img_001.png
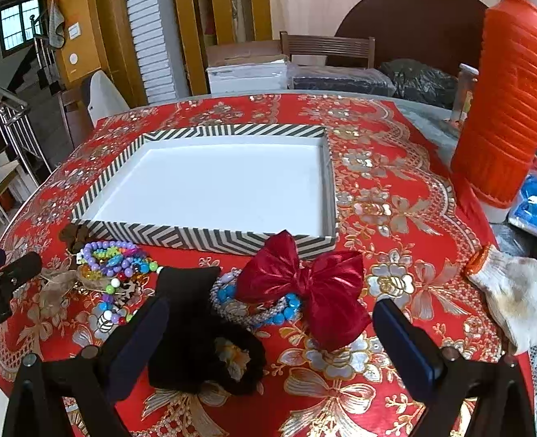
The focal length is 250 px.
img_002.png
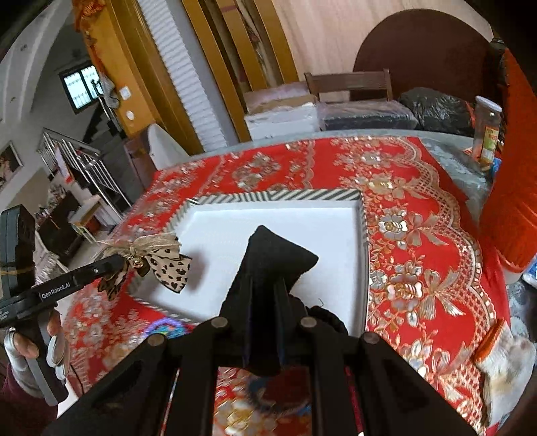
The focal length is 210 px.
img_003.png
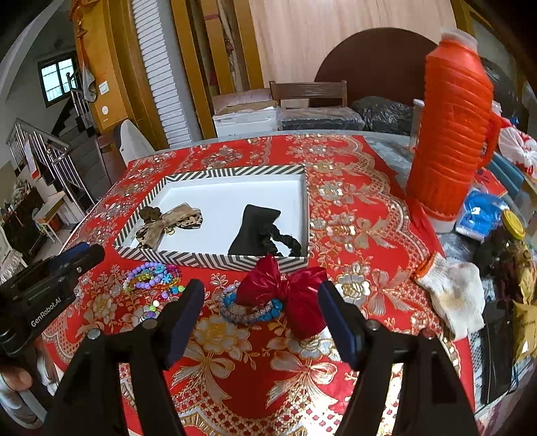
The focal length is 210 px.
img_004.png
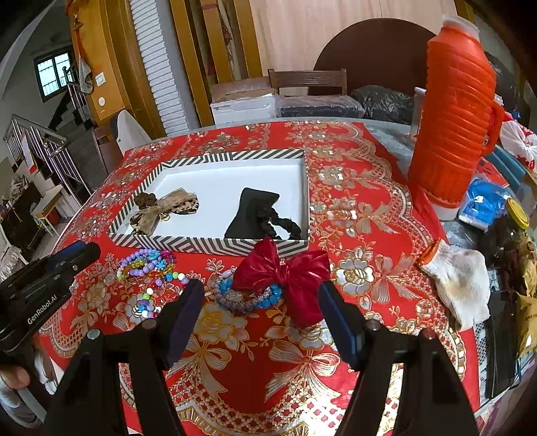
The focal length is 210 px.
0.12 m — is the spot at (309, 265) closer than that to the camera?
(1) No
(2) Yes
(1) No
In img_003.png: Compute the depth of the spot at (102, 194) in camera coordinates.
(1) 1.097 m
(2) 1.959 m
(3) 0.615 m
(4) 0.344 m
(2) 1.959 m
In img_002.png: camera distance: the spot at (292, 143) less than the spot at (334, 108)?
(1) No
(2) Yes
(2) Yes
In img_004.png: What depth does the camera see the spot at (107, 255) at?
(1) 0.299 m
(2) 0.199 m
(1) 0.299 m
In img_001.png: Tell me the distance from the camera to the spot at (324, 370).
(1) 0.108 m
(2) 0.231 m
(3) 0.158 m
(3) 0.158 m
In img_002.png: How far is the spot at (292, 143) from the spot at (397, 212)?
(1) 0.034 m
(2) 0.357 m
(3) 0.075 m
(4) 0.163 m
(2) 0.357 m
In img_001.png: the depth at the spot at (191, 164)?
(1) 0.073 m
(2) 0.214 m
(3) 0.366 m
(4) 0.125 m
(3) 0.366 m
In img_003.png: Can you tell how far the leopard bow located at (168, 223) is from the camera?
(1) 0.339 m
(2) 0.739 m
(1) 0.339 m
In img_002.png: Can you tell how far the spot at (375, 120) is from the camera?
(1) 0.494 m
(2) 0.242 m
(1) 0.494 m
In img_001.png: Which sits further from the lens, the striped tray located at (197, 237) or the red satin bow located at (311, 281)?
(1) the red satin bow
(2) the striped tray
(2) the striped tray
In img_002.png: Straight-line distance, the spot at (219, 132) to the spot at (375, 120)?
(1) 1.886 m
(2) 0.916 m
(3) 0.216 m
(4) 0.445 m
(2) 0.916 m
